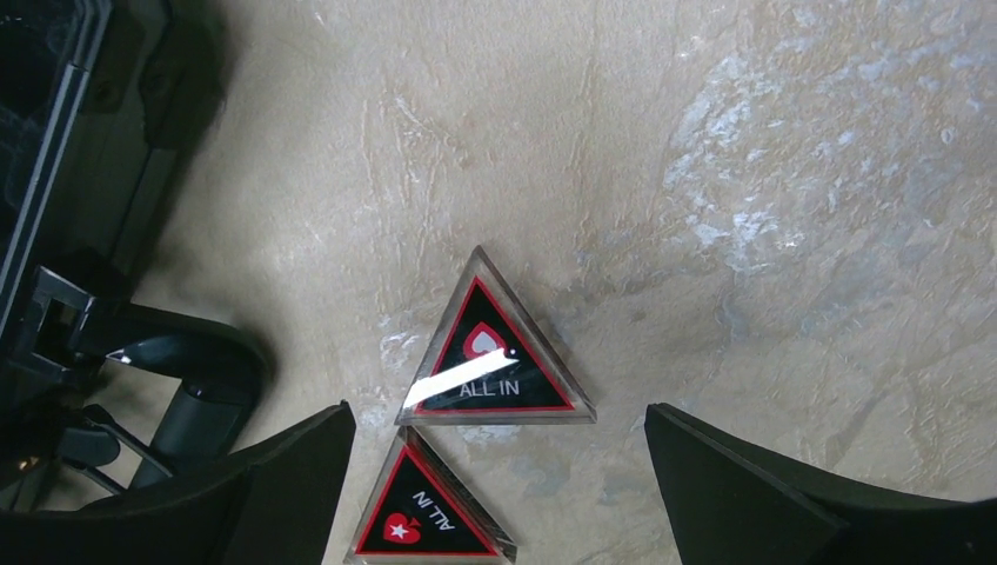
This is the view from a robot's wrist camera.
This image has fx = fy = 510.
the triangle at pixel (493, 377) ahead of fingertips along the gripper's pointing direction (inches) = 0.9
